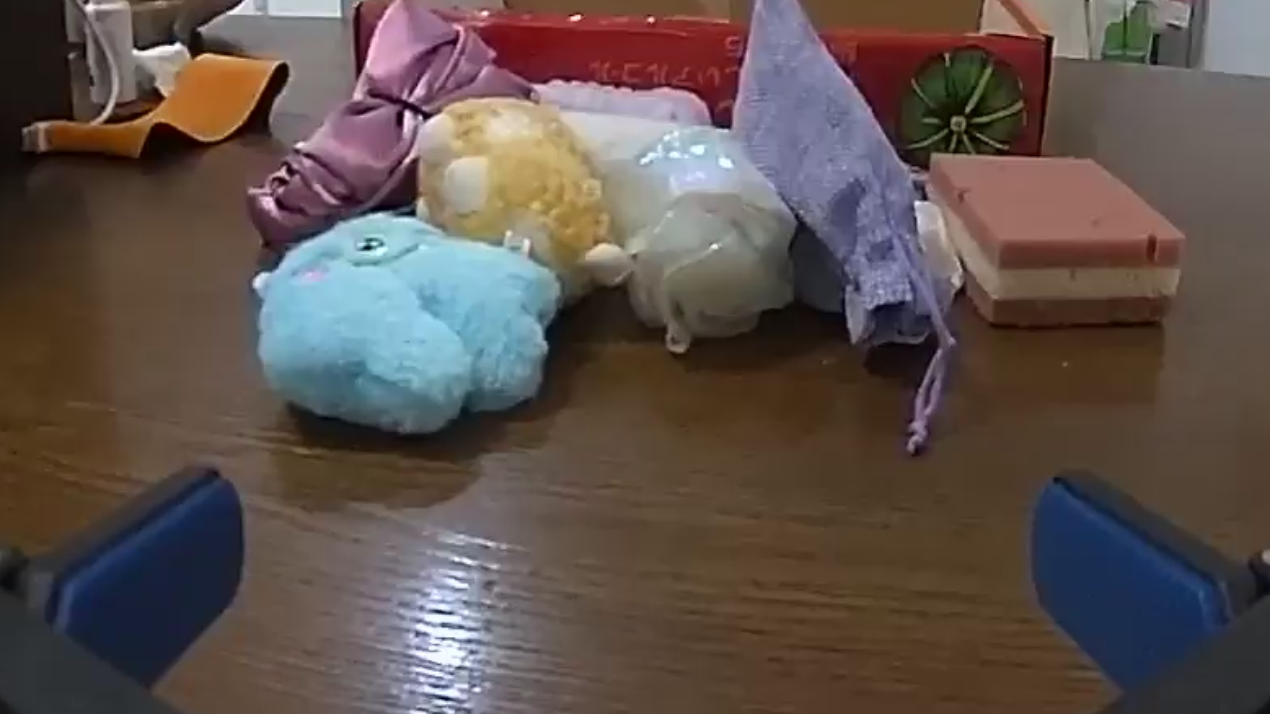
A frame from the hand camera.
[request] Which is farther from the spot the photo was taken from, the orange cloth or the orange-rimmed cardboard box? Answer in a sentence.
[reply] The orange cloth is farther.
[request] is the light-blue plush toy thinner than 10cm across
[reply] Yes.
